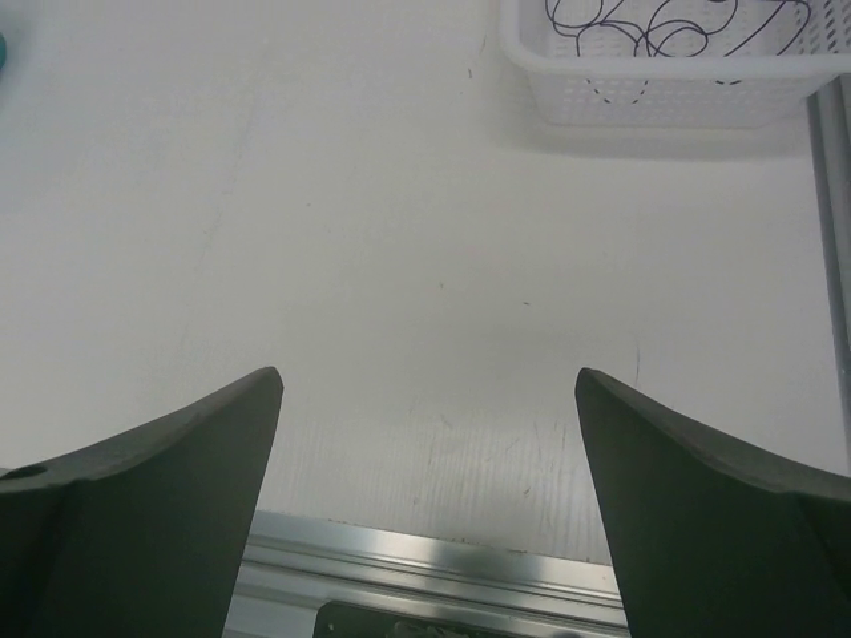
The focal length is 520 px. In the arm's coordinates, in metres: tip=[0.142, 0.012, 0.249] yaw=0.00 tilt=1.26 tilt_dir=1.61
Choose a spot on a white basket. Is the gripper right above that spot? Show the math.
White basket: pixel (607, 87)
Going straight down, the gripper lands at: (465, 473)
Gap right in the picture ≈ 0.119 m
Gap up in the picture ≈ 0.272 m
Picture right, in the arm's axes = (cos(yaw), sin(yaw)) = (cos(0.00), sin(0.00)) = (1.000, 0.000)
Picture up, in the arm's axes = (-sin(yaw), cos(yaw)) = (0.000, 1.000)
Move = gap right · picture right + gap up · picture up = 0.119 · (1.000, 0.000) + 0.272 · (0.000, 1.000) = (0.119, 0.272) m
Goal = tip + move = (0.142, 0.012) + (0.119, 0.272) = (0.261, 0.284) m
Length of the move = √(0.119² + 0.272²) = 0.297 m
Lined up (within 0.02 m)? 0.297 ≥ 0.02, so no
